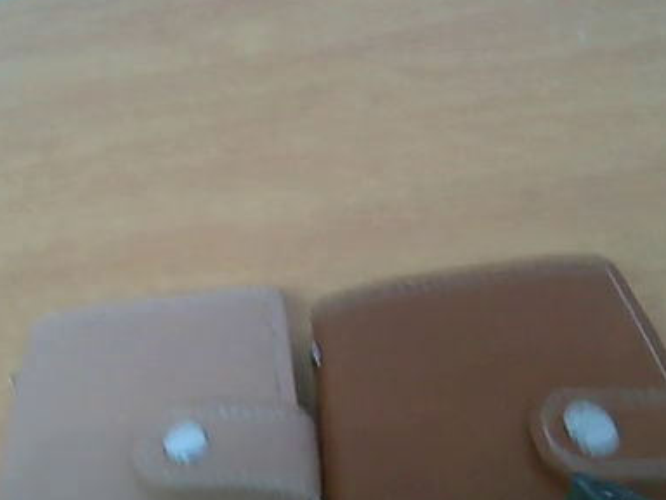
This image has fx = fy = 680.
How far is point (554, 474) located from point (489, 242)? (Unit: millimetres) ~90 mm
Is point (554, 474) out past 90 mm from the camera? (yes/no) yes
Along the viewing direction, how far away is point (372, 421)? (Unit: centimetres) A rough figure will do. ~16 cm
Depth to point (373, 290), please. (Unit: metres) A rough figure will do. ~0.19 m
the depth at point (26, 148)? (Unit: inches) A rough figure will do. ~11 in
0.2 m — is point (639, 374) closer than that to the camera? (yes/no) yes
